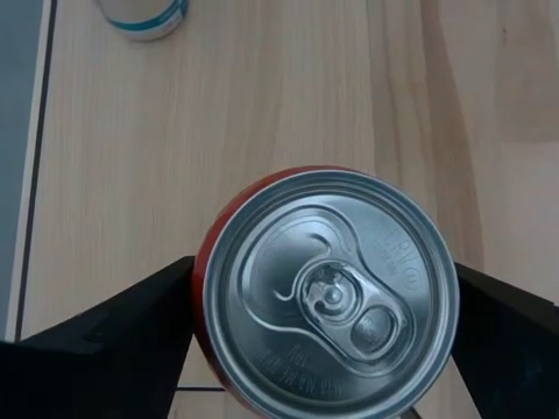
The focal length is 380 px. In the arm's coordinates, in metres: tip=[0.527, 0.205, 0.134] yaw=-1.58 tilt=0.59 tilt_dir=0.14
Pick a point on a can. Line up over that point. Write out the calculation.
Can: at (144, 19)
Going straight down, the gripper lands at: (326, 278)
Error right in the image ≈ -0.099 m
Error up in the image ≈ 0.150 m
Image right, in the arm's axes = (cos(yaw), sin(yaw)) = (cos(-1.58), sin(-1.58)) = (-0.009, -1.000)
Image up, in the arm's axes = (-sin(yaw), cos(yaw)) = (1.000, -0.009)
Move = error right × image right + error up × image up = -0.099 × (-0.009, -1.000) + 0.150 × (1.000, -0.009) = (0.151, 0.098) m
New position = tip + move = (0.527, 0.205) + (0.151, 0.098) = (0.678, 0.303) m
Distance to move = √(0.151² + 0.098²) = 0.180 m
Lined up before the move (within 0.02 m)? 0.180 ≥ 0.02, so no
